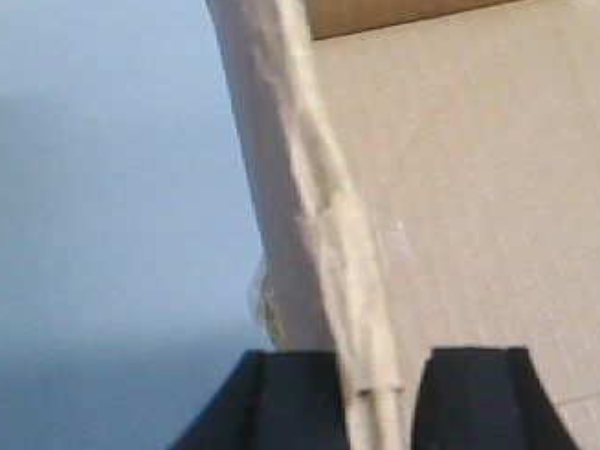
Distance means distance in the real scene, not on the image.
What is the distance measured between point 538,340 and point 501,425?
8.13 inches

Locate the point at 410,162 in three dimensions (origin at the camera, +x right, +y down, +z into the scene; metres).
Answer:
(0.038, -0.022, 0.313)

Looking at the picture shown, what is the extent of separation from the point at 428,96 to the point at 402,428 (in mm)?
241

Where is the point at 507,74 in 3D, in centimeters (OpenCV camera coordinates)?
(7.6, -5.5, 32.4)

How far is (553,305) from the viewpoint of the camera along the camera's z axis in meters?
0.294

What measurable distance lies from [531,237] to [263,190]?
0.194 m

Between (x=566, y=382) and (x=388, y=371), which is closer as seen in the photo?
(x=388, y=371)

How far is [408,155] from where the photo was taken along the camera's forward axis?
314 millimetres

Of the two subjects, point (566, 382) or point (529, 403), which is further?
point (566, 382)

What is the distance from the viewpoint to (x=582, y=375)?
0.944 ft

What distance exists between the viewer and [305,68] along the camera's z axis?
97 mm

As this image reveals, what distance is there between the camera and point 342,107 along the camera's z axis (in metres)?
0.320

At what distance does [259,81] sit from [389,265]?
204 millimetres

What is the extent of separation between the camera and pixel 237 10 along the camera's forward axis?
0.107 meters

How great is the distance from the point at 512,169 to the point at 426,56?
0.178ft

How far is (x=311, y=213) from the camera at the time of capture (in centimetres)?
9.6

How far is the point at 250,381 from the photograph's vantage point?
0.101m

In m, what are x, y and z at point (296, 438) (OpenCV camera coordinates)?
(0.000, 0.021, 0.091)

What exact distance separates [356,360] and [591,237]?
0.750 feet

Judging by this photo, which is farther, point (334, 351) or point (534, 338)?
point (534, 338)

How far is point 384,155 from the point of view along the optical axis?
314 mm
